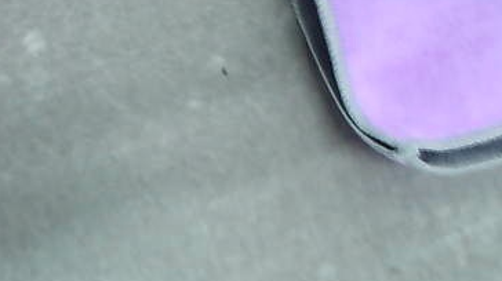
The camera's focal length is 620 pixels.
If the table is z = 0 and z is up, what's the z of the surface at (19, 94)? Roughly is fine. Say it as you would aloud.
Zero centimetres.
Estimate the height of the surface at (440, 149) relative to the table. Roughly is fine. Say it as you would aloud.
Two centimetres.
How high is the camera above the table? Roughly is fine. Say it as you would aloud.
Twenty-eight centimetres.
